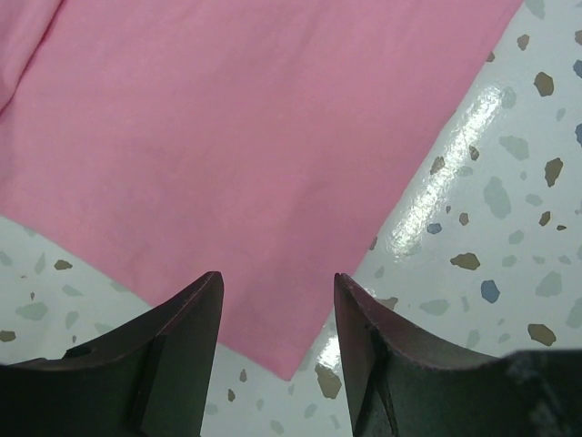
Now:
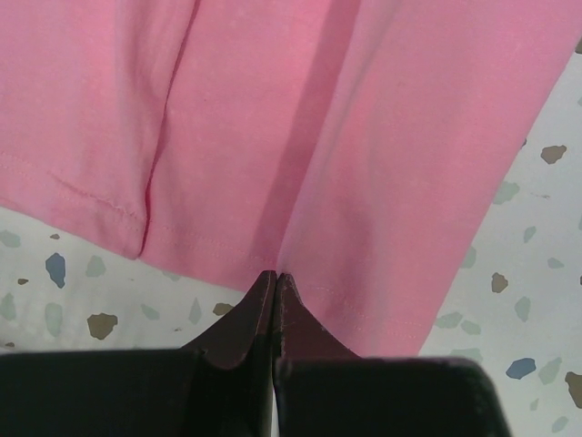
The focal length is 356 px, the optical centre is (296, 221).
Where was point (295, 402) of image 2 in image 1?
on the gripper
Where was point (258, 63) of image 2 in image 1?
[120, 95]
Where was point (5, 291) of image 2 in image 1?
out of view
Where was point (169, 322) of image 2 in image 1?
[18, 269]
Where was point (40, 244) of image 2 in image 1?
out of view
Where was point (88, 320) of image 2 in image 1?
out of view
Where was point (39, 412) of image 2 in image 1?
on the gripper
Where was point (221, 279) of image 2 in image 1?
[65, 241]
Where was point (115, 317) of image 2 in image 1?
out of view
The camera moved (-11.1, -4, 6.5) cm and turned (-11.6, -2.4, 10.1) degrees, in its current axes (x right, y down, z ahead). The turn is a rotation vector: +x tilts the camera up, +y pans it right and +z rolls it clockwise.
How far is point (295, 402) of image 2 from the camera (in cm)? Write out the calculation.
Same point in image 1: it moves with the camera, so can't triangulate
Estimated depth ≈ 3.1 cm
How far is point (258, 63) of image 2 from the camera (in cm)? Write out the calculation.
Same point in image 1: (120, 95)
Lens distortion: small
With the camera's turn undone = (120, 95) rotated by (11.6, 2.4, -10.1) degrees = (97, 46)
Disparity in x = 97 - 258 = -161 px
Pixels from centre = 97 - 296 = -199 px
Depth = (focal length * move right - pixels from centre * move ahead) / disparity = (356 * (-11.1) - (-199) * 6.5) / (-161) = (-3951.6 - (-1293.5)) / (-161) = -2658.1 / (-161) = 16.5 cm
